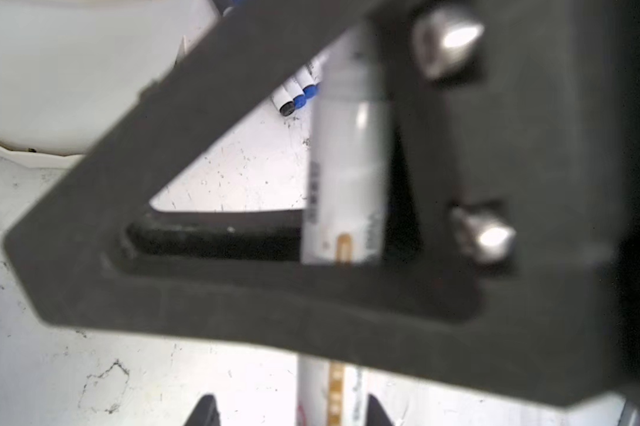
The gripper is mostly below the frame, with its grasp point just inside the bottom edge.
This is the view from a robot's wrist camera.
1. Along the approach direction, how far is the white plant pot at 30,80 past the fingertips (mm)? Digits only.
117
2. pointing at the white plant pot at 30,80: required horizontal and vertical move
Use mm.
left: 112, up: 51
